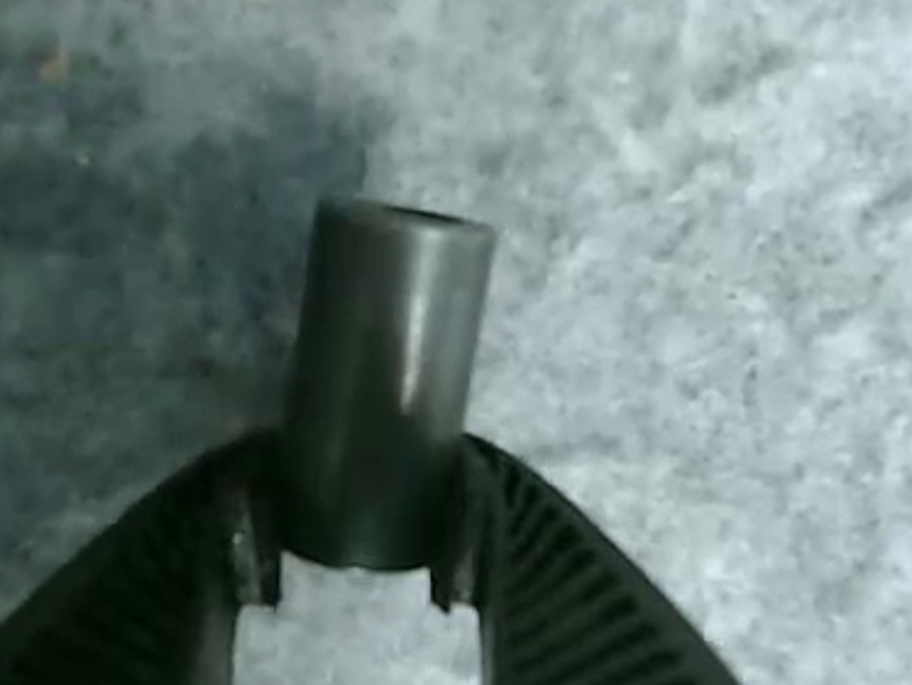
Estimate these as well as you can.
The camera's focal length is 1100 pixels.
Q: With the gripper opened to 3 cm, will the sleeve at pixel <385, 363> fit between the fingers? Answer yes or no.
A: yes
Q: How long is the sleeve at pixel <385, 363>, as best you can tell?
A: 4 cm
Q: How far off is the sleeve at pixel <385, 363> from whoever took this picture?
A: 11 cm
